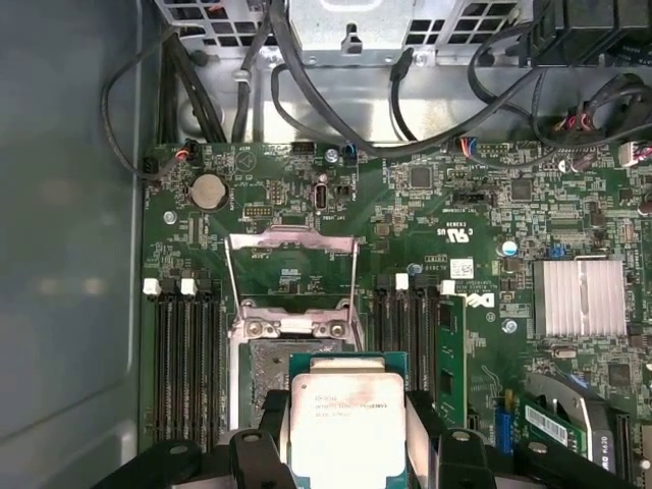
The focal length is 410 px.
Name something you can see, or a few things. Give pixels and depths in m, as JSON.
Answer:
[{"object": "cpu cover", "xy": [290, 241], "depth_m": 0.233}]

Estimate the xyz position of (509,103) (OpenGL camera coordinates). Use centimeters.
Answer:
(10.5, 8.2, -22.7)

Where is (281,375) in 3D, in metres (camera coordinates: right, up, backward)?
(-0.023, -0.070, -0.224)

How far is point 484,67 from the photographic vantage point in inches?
10.00

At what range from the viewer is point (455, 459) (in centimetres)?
9.8

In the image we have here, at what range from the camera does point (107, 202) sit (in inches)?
8.03

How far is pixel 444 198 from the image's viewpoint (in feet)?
0.77

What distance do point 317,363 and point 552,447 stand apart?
0.08 meters

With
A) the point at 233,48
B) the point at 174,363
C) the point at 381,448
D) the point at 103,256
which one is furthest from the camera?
the point at 233,48

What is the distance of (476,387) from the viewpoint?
226 millimetres

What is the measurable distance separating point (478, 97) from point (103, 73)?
0.20 m

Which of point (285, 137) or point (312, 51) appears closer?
point (312, 51)

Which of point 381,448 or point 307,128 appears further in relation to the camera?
point 307,128

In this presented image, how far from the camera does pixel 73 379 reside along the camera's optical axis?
176 mm

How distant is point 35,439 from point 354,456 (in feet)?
0.40

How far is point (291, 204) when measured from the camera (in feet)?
0.77

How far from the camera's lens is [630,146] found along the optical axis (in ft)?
0.74

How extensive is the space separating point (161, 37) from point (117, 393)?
7.77 inches
